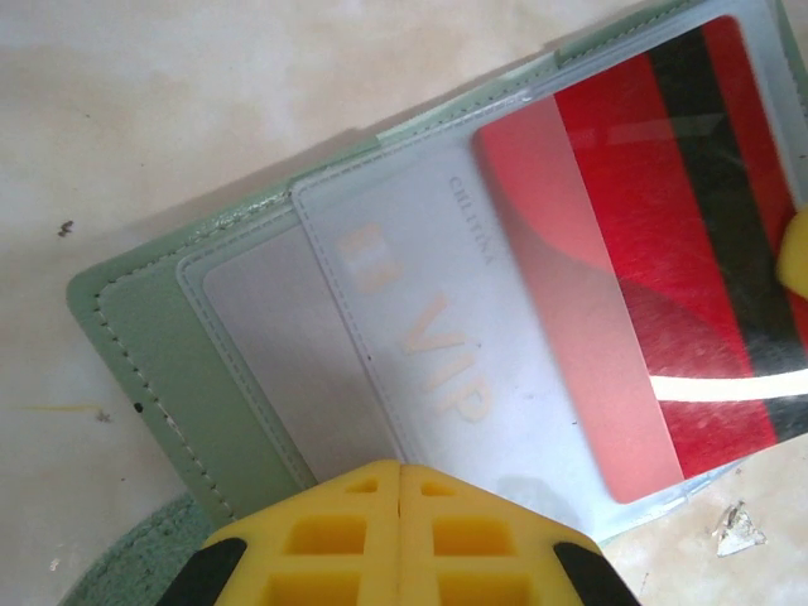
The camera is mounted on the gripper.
To point straight at the card holder at pixel (139,366), the robot's hand shifts in its camera picture up.
To line up with the card holder at pixel (139,366), the gripper must shift left.
